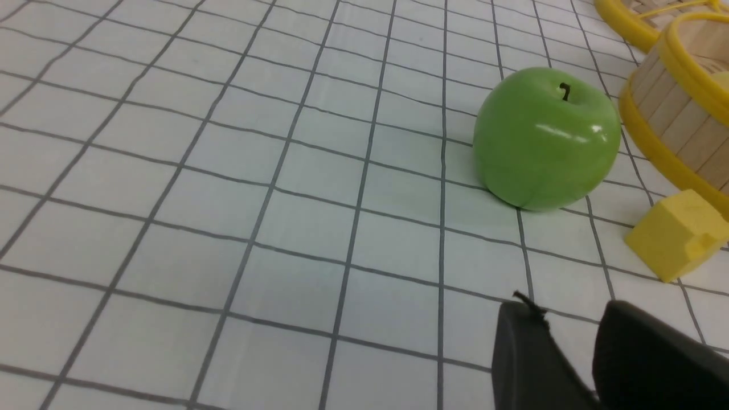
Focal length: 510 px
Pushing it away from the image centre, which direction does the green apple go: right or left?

right

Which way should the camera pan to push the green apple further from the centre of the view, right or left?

left

